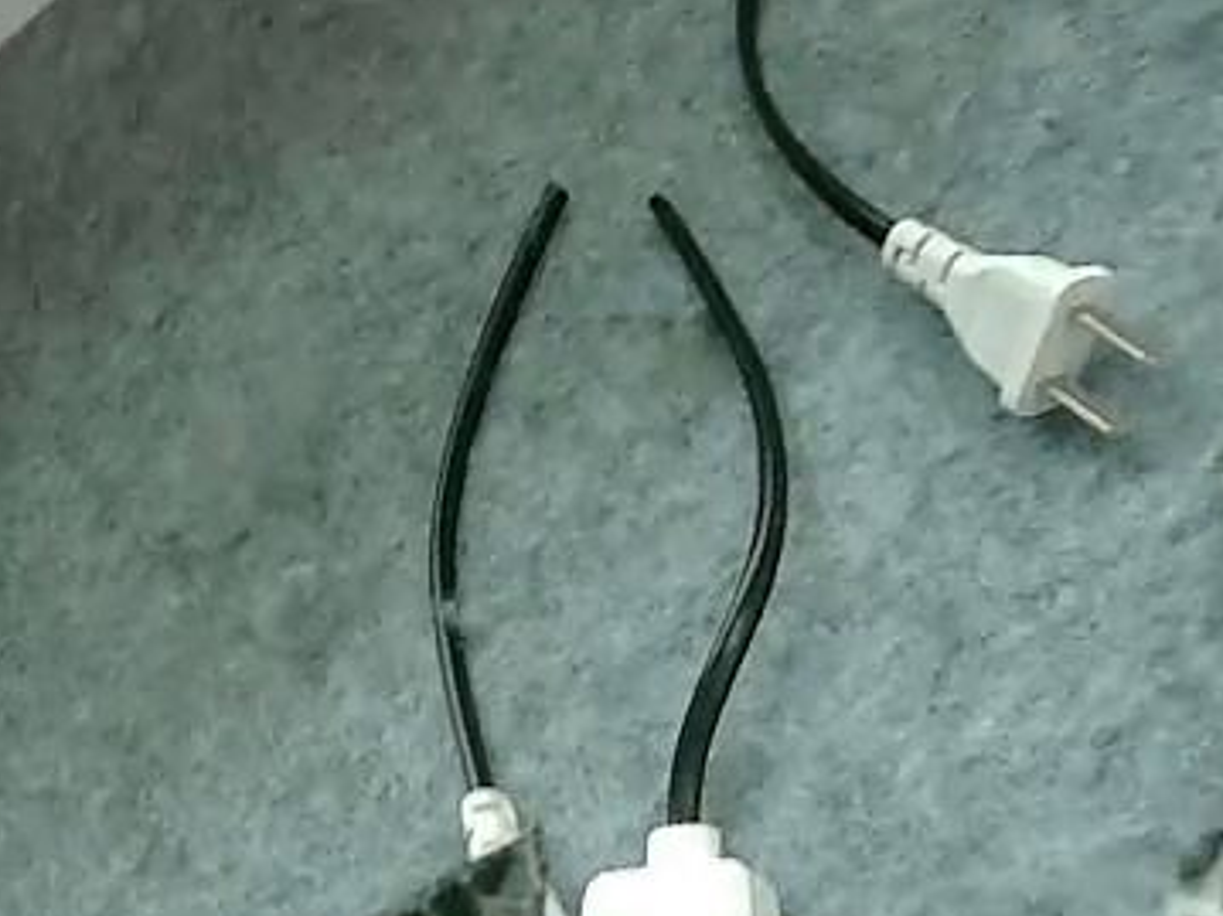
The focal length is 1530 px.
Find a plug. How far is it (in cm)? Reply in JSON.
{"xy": [1027, 314], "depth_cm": 23.5}
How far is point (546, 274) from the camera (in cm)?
30.3
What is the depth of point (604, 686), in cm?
26.9
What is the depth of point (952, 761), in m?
0.236
